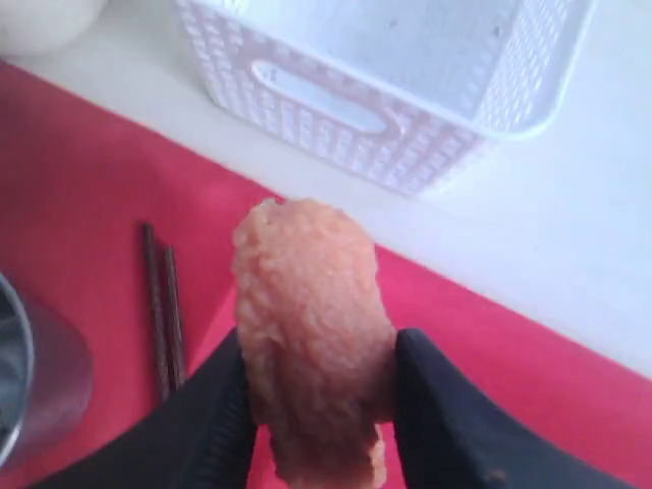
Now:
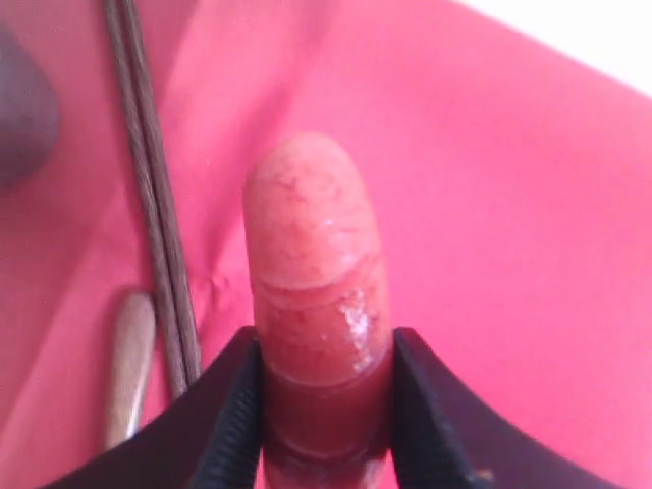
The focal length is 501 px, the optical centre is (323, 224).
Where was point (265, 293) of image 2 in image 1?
moved
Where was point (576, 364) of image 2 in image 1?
out of view
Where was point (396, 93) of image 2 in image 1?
hidden
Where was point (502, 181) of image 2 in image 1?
hidden
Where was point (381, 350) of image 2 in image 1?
moved
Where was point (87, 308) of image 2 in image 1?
out of view
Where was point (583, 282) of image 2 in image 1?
out of view
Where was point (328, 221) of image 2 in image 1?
moved
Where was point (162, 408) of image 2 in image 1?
out of view
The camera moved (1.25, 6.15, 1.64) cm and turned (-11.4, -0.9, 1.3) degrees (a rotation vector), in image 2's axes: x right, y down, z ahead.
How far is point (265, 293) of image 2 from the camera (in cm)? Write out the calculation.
In image 1: it moved, so can't triangulate
Estimated depth ≈ 9.3 cm
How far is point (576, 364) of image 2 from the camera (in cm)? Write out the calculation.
In image 1: out of view, so can't triangulate
Estimated depth ≈ 20.5 cm
